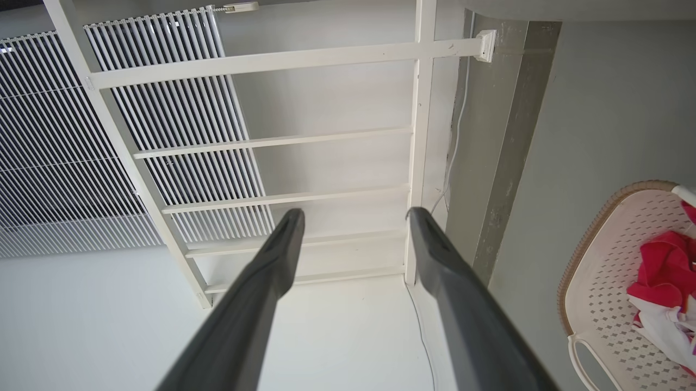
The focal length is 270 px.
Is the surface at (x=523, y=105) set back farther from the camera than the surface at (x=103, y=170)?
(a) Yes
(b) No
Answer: b
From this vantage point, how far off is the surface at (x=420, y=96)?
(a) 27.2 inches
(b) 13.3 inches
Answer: a
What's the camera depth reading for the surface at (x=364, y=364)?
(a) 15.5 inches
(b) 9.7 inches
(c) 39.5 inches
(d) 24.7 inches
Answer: c
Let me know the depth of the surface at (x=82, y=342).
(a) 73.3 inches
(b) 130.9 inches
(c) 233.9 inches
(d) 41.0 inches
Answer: d
